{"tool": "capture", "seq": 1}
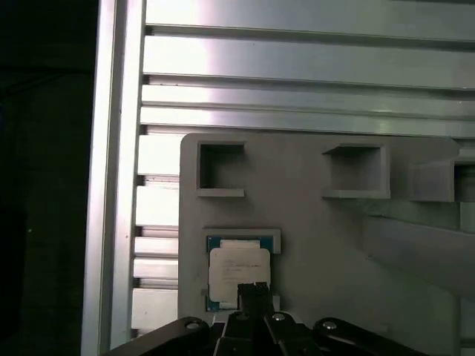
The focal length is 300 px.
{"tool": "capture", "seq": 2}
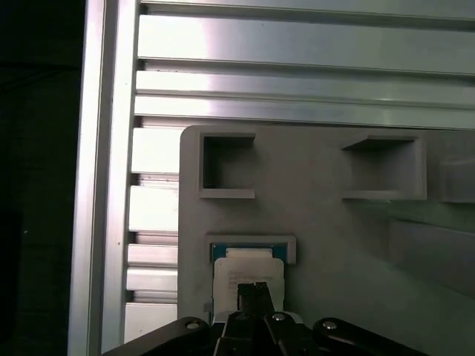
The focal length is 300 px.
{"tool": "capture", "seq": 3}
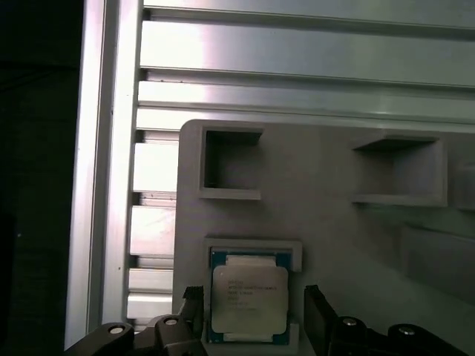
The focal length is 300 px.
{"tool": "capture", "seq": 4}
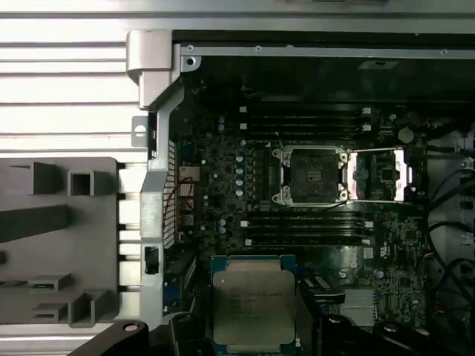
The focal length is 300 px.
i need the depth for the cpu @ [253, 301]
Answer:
The depth is 6 in.
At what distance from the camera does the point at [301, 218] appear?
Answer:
Its depth is about 14 in.
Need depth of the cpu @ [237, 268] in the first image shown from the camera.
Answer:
I'd estimate 8 in.
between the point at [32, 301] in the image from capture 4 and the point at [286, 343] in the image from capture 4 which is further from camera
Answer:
The point at [32, 301] in the image from capture 4 is farther.
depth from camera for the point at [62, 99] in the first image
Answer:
I'd say 42 in.
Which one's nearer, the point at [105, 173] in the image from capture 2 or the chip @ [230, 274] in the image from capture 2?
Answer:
The chip @ [230, 274] in the image from capture 2, it seems.
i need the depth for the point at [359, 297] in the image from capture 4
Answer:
About 14 in.
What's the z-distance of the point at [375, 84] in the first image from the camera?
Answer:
Roughly 10 in.
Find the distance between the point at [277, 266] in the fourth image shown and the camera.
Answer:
It's about 6 in away.
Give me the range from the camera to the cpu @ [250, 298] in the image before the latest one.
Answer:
Maybe 6 in.
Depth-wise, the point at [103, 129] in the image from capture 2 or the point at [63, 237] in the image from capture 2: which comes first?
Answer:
Looks like the point at [103, 129] in the image from capture 2.
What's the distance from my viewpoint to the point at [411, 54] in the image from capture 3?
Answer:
8 in from the camera.
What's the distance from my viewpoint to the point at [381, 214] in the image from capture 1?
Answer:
About 9 in.
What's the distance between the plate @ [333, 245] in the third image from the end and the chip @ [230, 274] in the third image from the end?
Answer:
I'd say 3 in.
